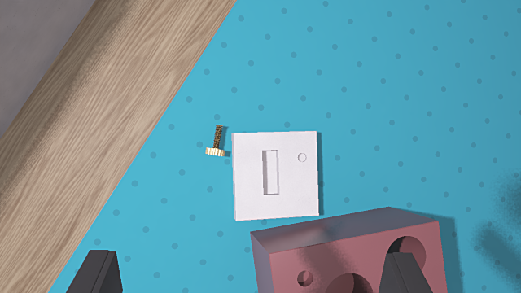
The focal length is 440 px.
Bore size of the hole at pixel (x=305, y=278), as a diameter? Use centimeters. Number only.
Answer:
1.0
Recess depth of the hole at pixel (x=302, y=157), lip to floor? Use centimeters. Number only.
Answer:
0.3
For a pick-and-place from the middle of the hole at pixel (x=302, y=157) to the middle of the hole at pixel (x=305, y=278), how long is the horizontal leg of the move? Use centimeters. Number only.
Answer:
7.7
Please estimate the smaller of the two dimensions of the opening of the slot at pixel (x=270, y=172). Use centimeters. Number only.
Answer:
1.3
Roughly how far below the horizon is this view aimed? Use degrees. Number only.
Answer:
79
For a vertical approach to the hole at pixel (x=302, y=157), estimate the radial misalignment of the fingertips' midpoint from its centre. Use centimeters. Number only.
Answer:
8.0
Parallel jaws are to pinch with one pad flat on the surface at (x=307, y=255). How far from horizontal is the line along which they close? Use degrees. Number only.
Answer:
90
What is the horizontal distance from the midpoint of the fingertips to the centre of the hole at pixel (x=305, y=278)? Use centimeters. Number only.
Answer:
7.8
